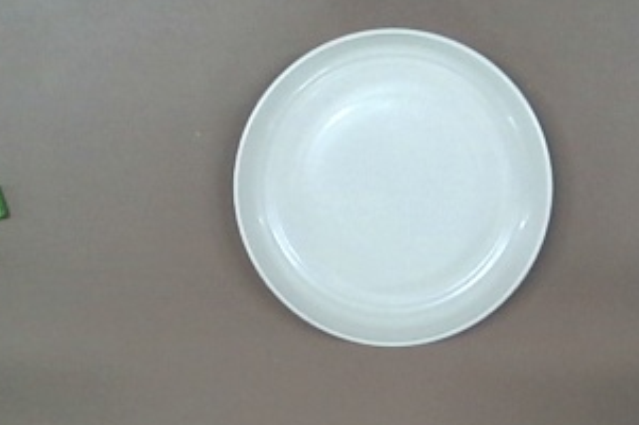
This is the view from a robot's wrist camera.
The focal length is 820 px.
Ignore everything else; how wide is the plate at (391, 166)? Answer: about 7.8 in
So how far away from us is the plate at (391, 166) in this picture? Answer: about 20.9 in
